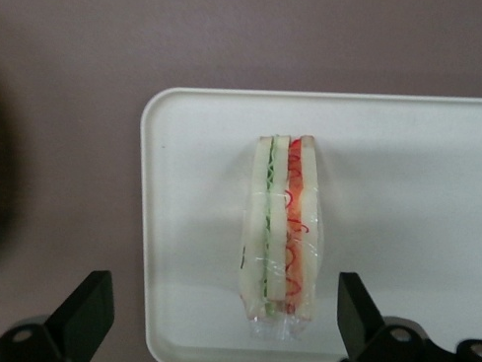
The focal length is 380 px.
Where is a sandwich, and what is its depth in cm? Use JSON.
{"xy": [281, 232], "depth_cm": 26.9}
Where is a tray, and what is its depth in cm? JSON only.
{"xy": [451, 208], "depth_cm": 33.6}
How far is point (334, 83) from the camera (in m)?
0.32
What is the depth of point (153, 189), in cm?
34.2
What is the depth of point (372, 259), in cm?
34.7
